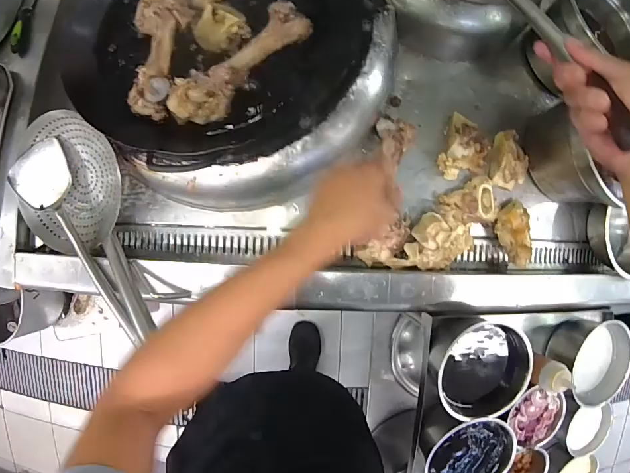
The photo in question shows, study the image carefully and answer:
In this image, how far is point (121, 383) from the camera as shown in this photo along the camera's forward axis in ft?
0.989

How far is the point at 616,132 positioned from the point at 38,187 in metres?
0.801

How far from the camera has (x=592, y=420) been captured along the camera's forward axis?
22.77 inches

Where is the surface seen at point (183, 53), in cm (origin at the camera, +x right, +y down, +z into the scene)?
(-19.2, -26.9, 53.4)

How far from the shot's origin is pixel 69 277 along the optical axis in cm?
60.0

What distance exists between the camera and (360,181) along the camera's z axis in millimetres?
406

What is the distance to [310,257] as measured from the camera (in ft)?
1.272

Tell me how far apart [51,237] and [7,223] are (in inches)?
3.84

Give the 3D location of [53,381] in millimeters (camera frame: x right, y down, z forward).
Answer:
(-1249, 693, 1564)

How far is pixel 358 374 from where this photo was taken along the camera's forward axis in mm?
1377

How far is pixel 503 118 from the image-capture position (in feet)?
2.274

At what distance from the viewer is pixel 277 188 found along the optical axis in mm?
623

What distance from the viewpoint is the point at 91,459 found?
23.9 cm

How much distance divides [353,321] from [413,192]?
2.742ft

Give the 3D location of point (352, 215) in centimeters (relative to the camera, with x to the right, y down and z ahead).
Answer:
(3.7, -2.1, 39.9)

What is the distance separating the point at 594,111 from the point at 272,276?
319mm
